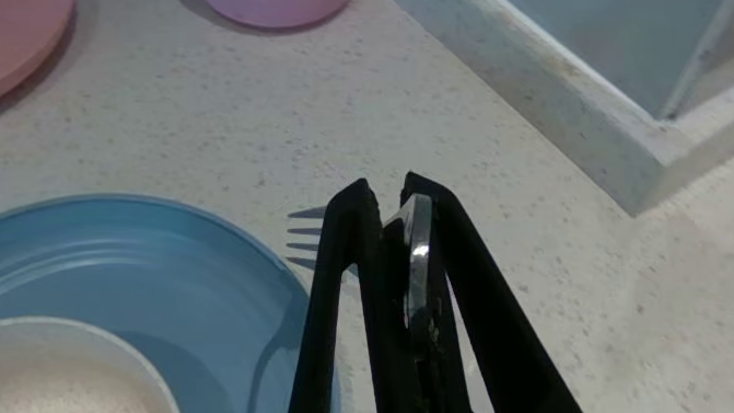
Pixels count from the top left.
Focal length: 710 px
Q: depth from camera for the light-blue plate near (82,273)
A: 0.296 metres.
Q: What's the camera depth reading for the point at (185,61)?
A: 0.391 metres.
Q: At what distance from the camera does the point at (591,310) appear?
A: 0.302 metres.
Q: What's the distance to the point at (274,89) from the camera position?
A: 0.376 metres.
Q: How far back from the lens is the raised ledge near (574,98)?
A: 0.333 metres.
